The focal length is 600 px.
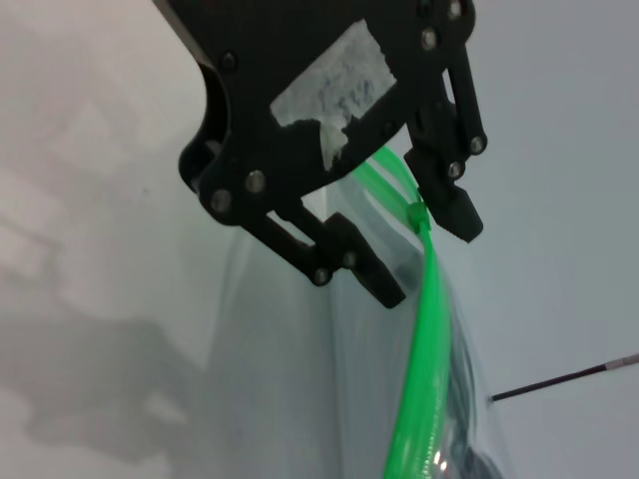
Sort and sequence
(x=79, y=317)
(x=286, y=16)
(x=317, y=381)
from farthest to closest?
1. (x=317, y=381)
2. (x=79, y=317)
3. (x=286, y=16)

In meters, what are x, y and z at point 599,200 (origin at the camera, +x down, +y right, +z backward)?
(-0.026, 0.171, -0.383)

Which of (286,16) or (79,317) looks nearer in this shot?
(286,16)

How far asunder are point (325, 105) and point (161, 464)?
19.3 centimetres

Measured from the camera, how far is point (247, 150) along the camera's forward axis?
0.14m

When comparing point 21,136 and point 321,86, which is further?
point 21,136

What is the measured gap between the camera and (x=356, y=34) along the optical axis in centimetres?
13.2

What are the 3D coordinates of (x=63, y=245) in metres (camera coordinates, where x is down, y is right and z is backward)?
(0.002, -0.117, -0.271)

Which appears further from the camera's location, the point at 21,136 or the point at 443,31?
the point at 21,136

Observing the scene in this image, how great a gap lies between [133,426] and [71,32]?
0.21m

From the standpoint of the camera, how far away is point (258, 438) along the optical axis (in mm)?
308

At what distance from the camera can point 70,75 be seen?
1.021ft

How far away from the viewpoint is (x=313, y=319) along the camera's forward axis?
0.37m

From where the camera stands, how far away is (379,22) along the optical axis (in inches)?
5.23

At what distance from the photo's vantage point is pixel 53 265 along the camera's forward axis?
264 mm

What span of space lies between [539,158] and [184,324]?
0.26 meters

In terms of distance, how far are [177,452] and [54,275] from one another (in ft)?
0.31

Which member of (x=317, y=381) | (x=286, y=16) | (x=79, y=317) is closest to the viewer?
(x=286, y=16)

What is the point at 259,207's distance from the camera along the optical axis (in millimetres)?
146

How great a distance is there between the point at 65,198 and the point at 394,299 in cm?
17.1

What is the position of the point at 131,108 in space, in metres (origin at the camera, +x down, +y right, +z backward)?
(-0.072, -0.106, -0.332)

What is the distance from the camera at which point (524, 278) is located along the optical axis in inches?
16.06

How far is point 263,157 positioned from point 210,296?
0.635 feet
